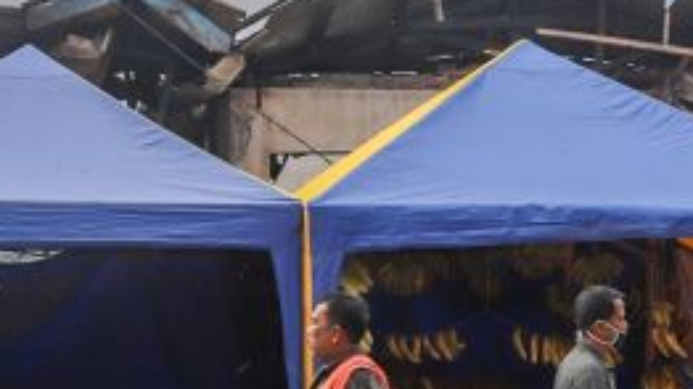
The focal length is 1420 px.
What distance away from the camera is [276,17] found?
12.8 m

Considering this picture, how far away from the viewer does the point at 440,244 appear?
8.39 metres

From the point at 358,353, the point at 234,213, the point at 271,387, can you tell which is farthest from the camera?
the point at 271,387

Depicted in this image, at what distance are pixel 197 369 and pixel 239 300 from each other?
664mm

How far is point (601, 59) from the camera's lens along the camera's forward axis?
1412cm

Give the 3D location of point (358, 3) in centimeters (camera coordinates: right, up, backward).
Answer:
(10, 176, -1338)

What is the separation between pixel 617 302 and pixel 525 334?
4.23m

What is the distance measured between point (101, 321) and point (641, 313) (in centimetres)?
428

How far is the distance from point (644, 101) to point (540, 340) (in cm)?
202

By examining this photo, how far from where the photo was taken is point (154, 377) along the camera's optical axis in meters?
11.5

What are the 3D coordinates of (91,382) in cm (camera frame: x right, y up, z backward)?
(-209, -153, -1146)

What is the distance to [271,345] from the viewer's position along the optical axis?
11.2 metres

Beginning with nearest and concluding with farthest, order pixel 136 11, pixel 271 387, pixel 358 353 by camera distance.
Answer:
1. pixel 358 353
2. pixel 271 387
3. pixel 136 11

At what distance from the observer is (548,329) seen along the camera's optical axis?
1093 cm

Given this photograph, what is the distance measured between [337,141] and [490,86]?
4.23m

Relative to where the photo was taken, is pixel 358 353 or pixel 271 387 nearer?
pixel 358 353

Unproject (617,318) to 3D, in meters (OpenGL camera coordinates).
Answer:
(1.25, -0.58, -6.66)

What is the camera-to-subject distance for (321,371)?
5810 mm

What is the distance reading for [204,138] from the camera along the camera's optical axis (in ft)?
45.9

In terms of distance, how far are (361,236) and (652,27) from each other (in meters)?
7.17

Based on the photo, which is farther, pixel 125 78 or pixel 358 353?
pixel 125 78

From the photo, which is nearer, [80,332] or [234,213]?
[234,213]

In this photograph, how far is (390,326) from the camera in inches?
425
